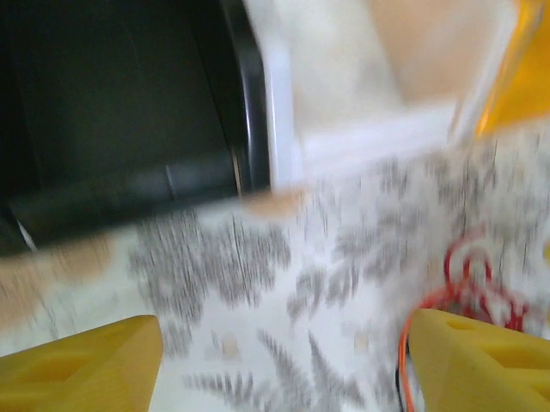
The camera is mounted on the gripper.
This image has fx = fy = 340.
**Quick one: depth of the spot at pixel (363, 190) in millimeters? Digits only.**
206

**Quick one: depth of the spot at pixel (251, 268) in millimeters? Digits only.**
185

**What's the distance from my viewpoint to the spot at pixel (220, 257) in millimeters? Digits only.**
183

**Estimate the camera's range to the spot at pixel (71, 191). (Unit: millimeters) Digits only.**
135

**So how far away from us is the spot at pixel (303, 245) in this picture in millimeters? Digits only.**
193

**Range to the spot at pixel (108, 168) in millimeters? Digits only.**
178

**Give me the range from the camera to the spot at pixel (449, 24). (Unit: millimeters) Digits only.**
171

**In three-dimensional space, how far apart are the spot at pixel (71, 191) and the spot at pixel (303, 245) in millimeters? Digits only.**
118

